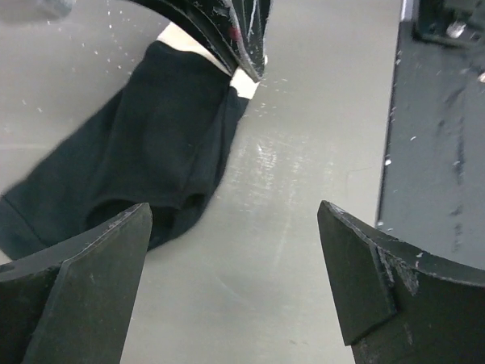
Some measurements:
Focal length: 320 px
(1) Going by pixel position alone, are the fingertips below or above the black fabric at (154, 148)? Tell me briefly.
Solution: In the picture, the fingertips are below the black fabric at (154, 148).
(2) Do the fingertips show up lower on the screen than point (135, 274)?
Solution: No.
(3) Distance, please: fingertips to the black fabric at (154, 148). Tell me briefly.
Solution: About 12.1 centimetres.
